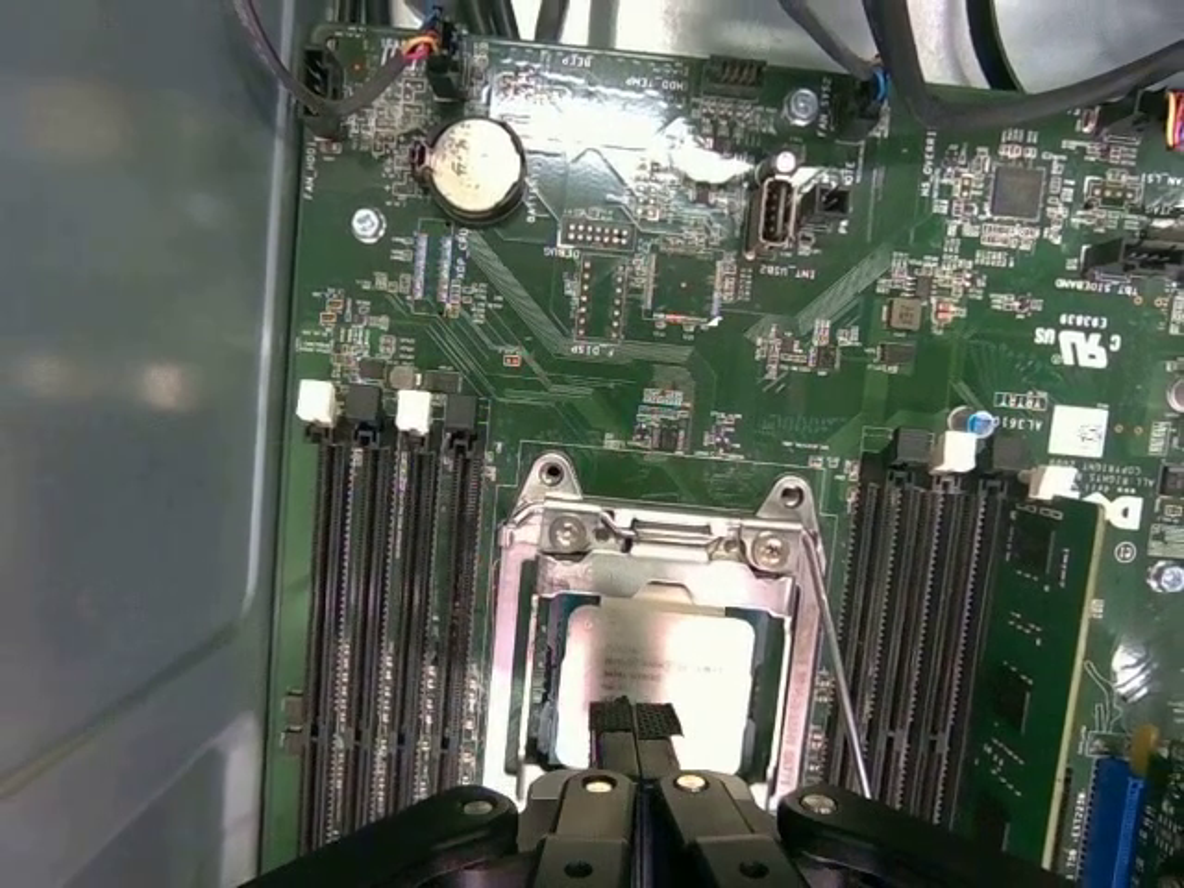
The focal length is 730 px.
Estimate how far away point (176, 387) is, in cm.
13.0
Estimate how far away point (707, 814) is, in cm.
10.3
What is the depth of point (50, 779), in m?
0.11
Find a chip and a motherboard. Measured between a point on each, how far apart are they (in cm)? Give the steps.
Chip: at (1018, 193), depth ≈ 16.8 cm
Motherboard: at (696, 361), depth ≈ 17.1 cm
Difference across the image ≈ 8.4 cm
Depth difference = 17.1 - 16.8 = 0.3 cm
Distance = √(difference across the image² + depth difference²) = √(8.4² + 0.3²) = 8.4 cm
